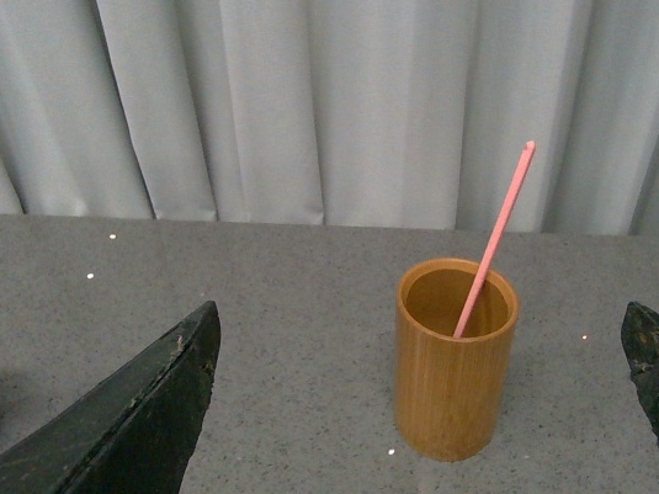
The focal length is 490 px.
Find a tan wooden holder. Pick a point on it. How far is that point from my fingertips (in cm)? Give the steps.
Where the fingertips would meet: at (409, 314), depth ≈ 10.0 cm
Tan wooden holder: at (456, 357), depth ≈ 30.4 cm
Ahead = object depth − fingertip depth = 30.4 − 10.0 = 20.4 cm
Right of the fingertips ≈ 4.5 cm
Down from the fingertips ≈ 7.3 cm
Total distance = √(ahead² + right² + down²) = √(20.4² + 4.5² + 7.3²) = 22.1 cm
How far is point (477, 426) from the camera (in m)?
0.346
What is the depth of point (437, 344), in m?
0.302
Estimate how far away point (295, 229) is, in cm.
62.3
